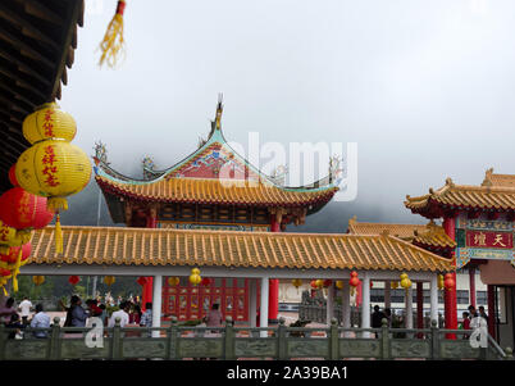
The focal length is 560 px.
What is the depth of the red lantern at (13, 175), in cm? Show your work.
Opposite edges: (12, 165), (15, 186)
Physical size ≈ 24.9 cm
Size in pixels = sqrt((15 - 12)^2 + (186 - 165)^2) = 21 px
Depth = focal length * physical size / size in pixels = 560 * 24.9 / 21 = 664.0 cm
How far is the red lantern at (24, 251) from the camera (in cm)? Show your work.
Opposite edges: (26, 243), (24, 261)
Physical size ≈ 28.3 cm
Size in pixels = sqrt((26 - 24)^2 + (261 - 243)^2) = 18 px
Depth = focal length * physical size / size in pixels = 560 * 28.3 / 18 = 880.4 cm
